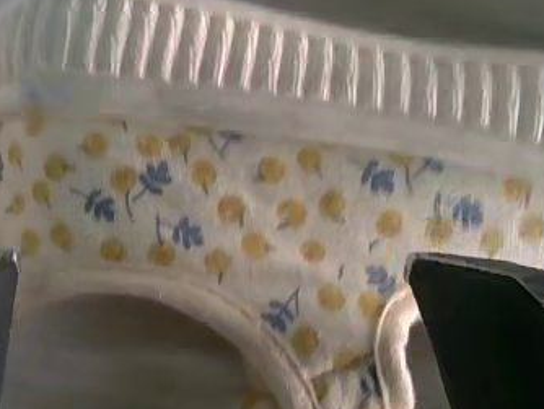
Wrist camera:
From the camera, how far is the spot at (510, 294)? Depth: 8.2 centimeters.
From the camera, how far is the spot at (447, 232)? Depth: 14.0 centimeters.
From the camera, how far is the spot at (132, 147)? Depth: 12.3 centimeters.
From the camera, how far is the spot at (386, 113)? Depth: 13.3 centimeters.
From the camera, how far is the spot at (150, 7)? Depth: 12.0 centimeters.
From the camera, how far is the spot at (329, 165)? Depth: 13.4 centimeters.
